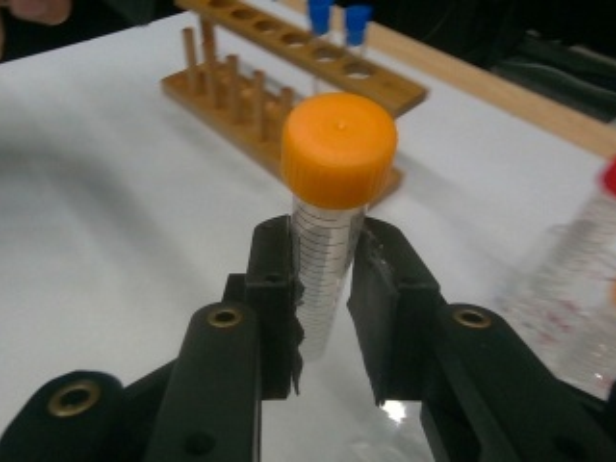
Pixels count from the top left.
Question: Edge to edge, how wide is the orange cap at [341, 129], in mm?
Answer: 17 mm

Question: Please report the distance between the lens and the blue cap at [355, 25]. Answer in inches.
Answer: 10.1 in

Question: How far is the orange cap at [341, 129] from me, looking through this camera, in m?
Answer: 0.061 m

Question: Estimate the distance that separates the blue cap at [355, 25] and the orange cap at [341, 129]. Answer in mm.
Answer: 229 mm

